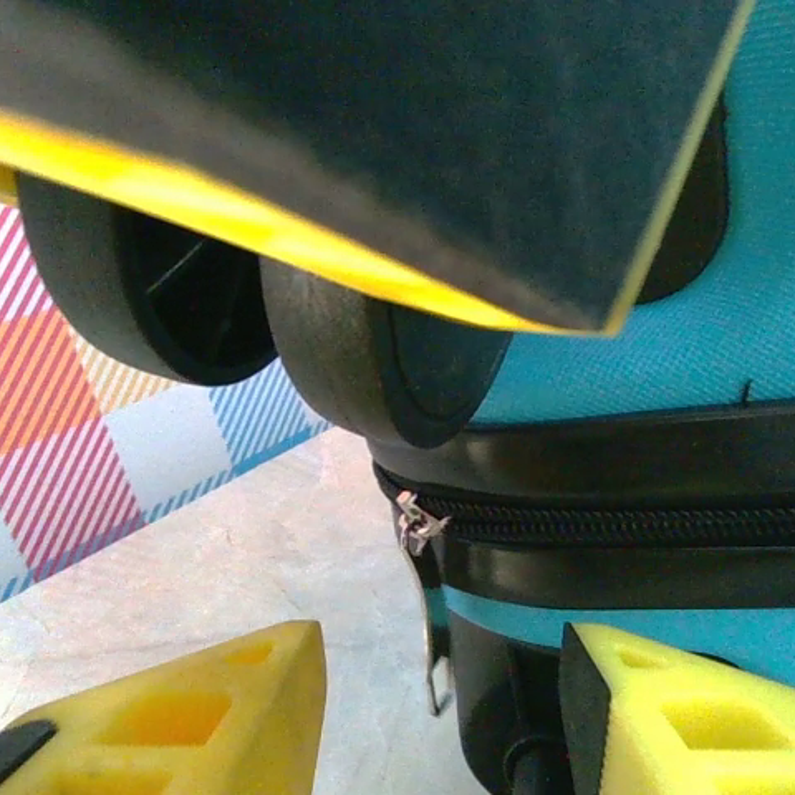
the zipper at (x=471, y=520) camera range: 13 centimetres
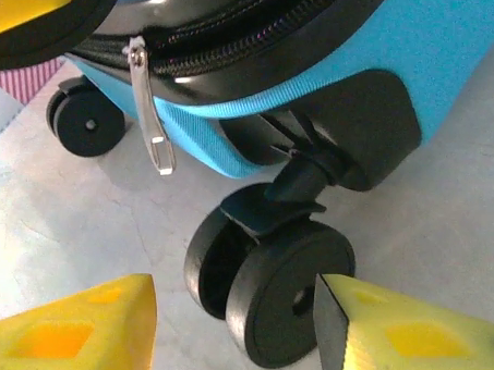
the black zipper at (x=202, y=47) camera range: 12 centimetres
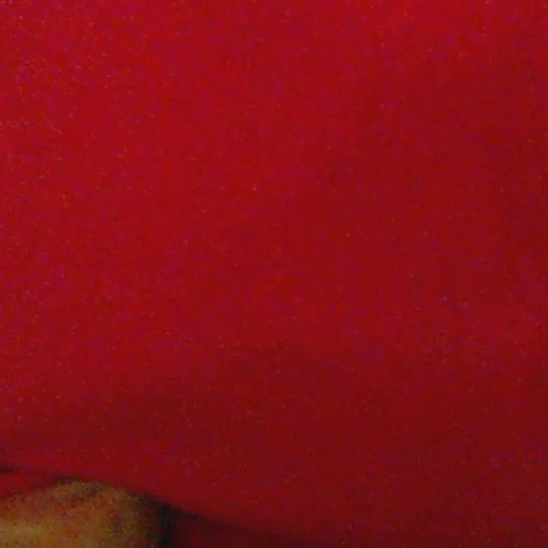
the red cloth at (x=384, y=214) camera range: 6 centimetres
